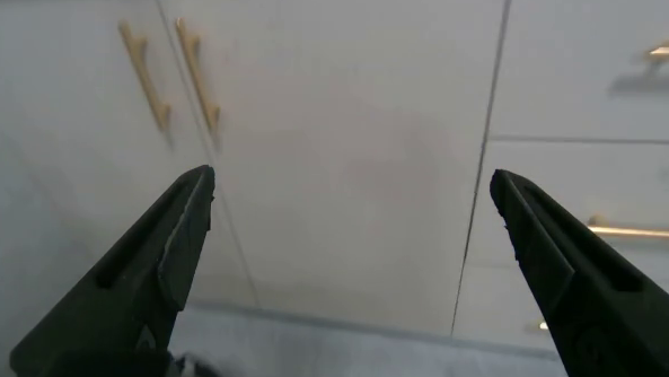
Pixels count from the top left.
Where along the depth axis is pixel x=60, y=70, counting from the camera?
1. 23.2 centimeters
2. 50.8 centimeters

2

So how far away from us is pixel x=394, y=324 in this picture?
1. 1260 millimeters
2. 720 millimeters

2

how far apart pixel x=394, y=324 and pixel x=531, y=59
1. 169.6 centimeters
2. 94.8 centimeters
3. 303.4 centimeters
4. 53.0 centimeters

4

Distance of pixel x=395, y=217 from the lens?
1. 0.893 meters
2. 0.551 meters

2

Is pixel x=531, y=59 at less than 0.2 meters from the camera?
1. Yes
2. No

2

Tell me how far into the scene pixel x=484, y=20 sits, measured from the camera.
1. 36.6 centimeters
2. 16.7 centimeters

1

